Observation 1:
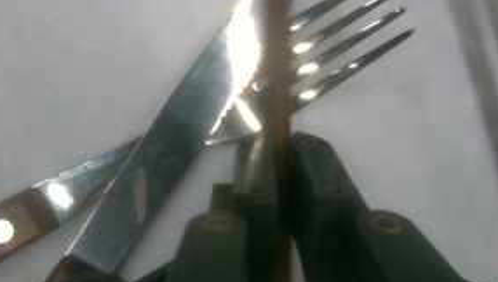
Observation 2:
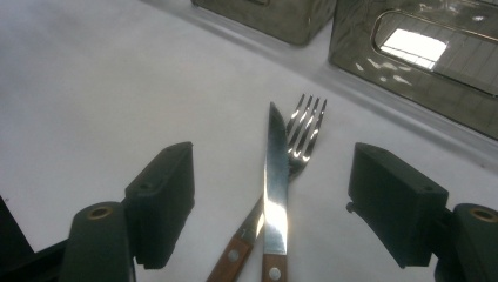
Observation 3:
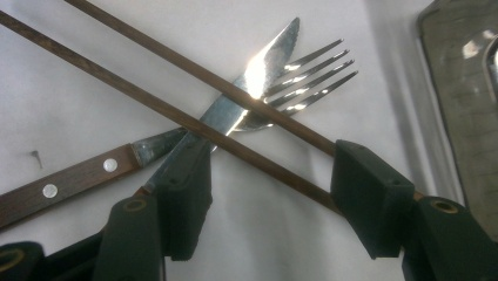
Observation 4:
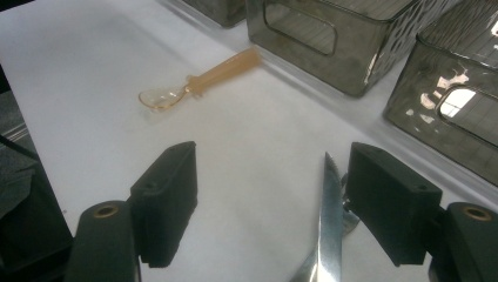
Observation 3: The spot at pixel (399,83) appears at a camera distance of 13.1 cm.
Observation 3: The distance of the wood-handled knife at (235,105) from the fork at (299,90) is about 3.4 cm.
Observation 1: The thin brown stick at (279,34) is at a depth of 10.5 cm.
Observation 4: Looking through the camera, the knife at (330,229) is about 16.5 cm away.
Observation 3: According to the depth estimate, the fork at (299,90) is 12.7 cm from the camera.
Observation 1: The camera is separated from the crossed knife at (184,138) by 10.1 cm.
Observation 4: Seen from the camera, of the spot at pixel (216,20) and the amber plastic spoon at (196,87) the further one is the spot at pixel (216,20).
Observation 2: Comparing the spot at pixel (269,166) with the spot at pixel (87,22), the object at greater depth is the spot at pixel (87,22).
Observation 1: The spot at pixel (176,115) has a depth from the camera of 10.1 cm.
